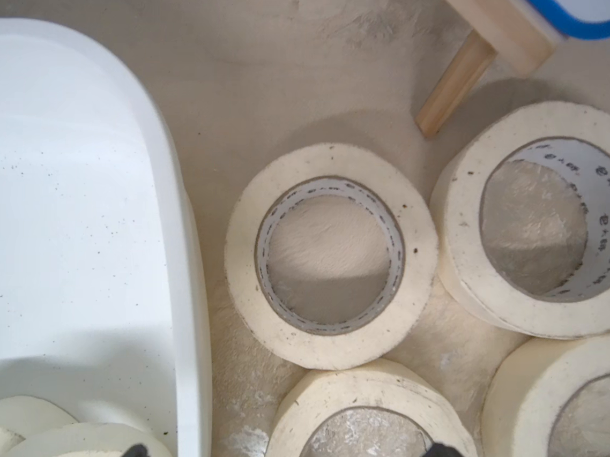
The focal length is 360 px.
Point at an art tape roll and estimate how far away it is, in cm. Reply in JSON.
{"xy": [331, 168], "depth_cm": 19.8}
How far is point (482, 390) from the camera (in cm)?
22.3
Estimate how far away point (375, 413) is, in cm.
22.7
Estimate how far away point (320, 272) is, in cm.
23.2
